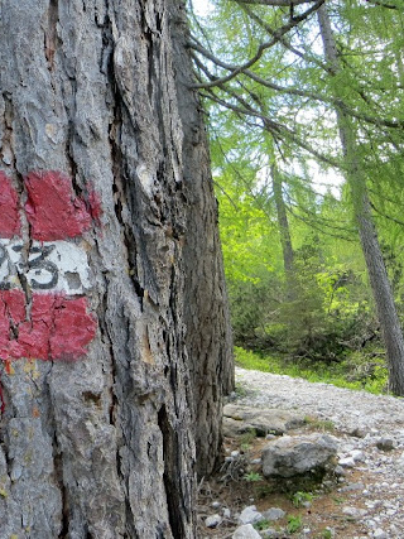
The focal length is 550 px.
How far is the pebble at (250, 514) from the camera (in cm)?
292.8
